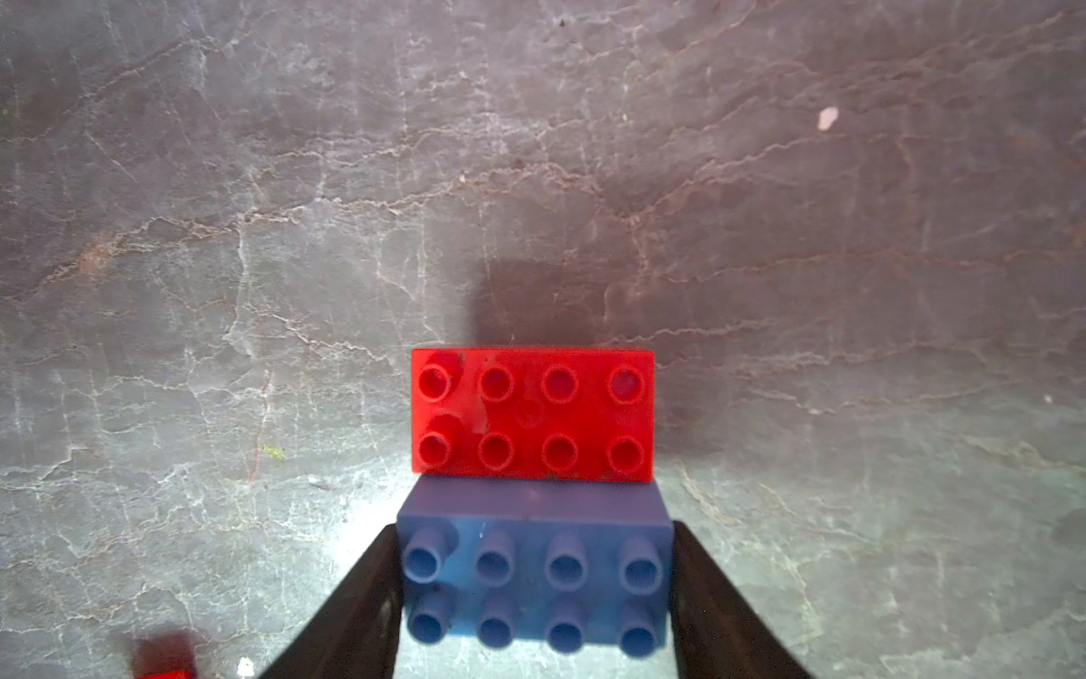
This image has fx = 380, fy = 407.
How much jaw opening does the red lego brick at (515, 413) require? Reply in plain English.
From the image, the width of the red lego brick at (515, 413) is estimated at 1.2 inches.

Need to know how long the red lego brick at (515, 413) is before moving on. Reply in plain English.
The estimate for the length of the red lego brick at (515, 413) is 2.5 inches.

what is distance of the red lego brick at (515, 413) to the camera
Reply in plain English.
In camera coordinates, the red lego brick at (515, 413) has a depth of 3.8 inches.

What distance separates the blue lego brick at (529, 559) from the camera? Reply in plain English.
The blue lego brick at (529, 559) has a depth from the camera of 3.4 inches.

